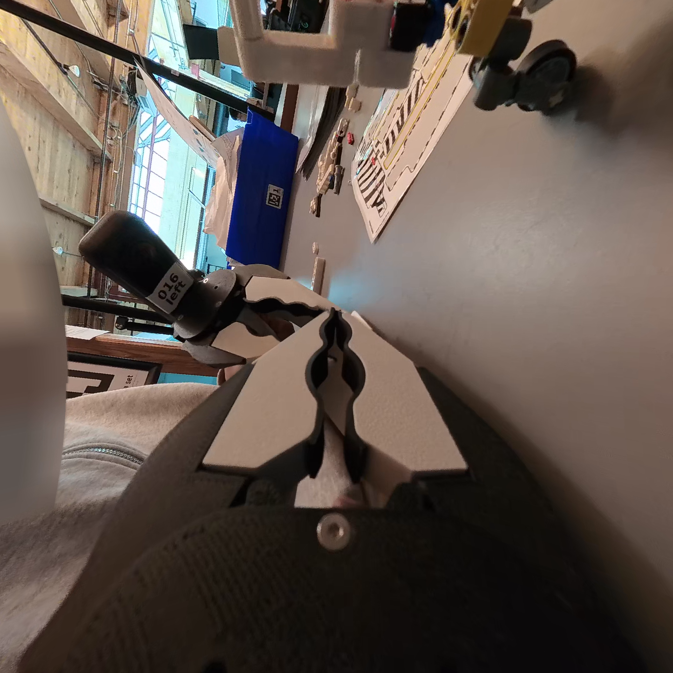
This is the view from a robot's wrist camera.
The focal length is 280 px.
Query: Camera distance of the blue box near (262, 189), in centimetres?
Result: 54.6
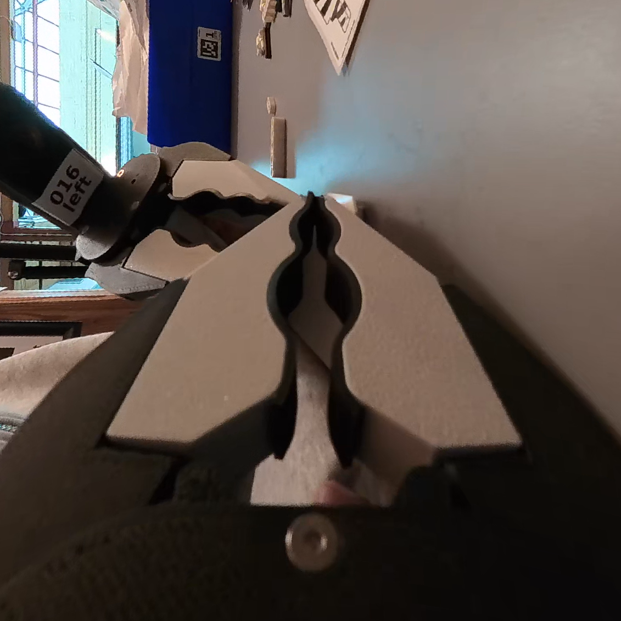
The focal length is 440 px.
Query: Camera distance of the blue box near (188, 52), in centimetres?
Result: 51.6
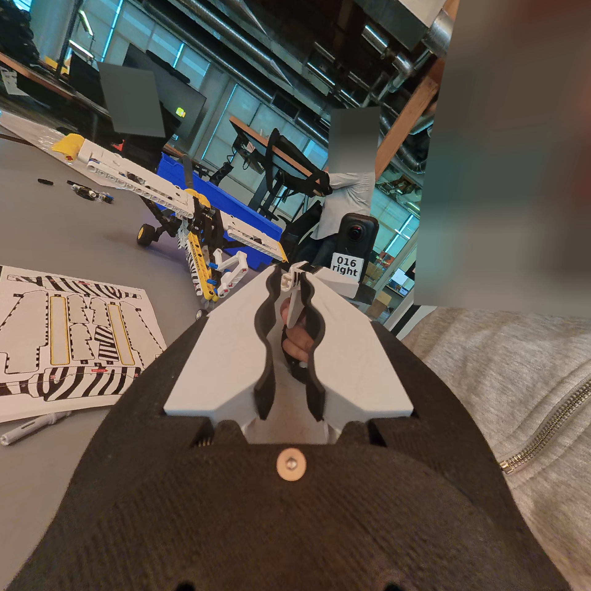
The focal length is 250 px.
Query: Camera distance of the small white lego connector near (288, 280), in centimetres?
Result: 15.0
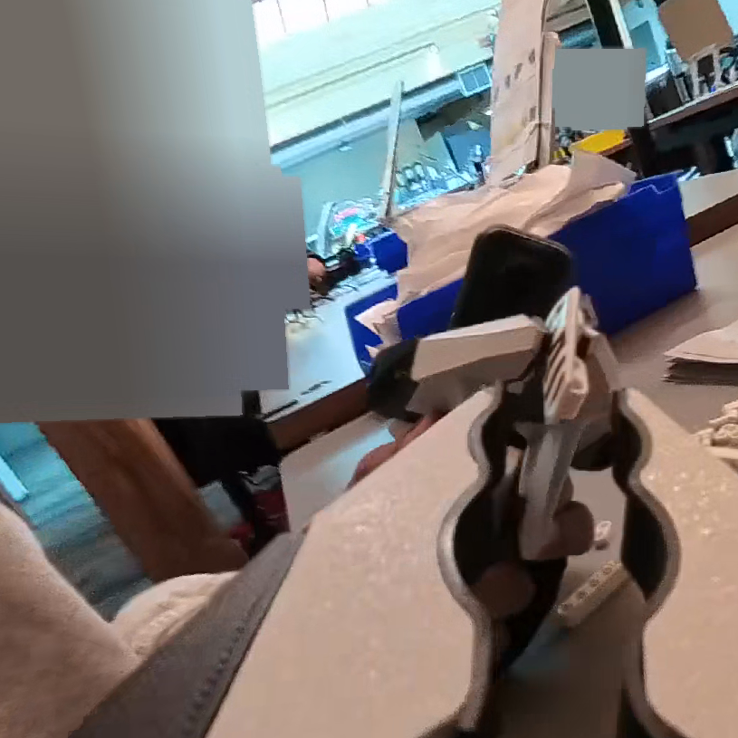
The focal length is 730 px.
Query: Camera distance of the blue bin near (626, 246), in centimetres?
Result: 60.1
